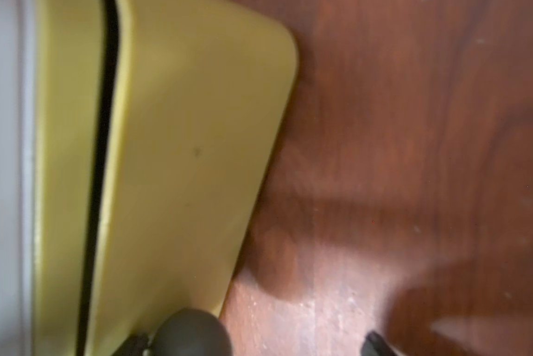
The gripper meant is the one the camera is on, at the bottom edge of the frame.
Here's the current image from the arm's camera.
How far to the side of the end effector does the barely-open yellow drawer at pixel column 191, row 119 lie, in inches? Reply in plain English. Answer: The lateral move that lines the hand up with the barely-open yellow drawer at pixel column 191, row 119 is 0.6 inches left.
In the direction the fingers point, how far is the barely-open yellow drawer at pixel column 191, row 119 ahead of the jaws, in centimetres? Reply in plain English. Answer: Moving straight along its axis, the tool tip reaches the level of the barely-open yellow drawer at pixel column 191, row 119 after 0.8 centimetres.
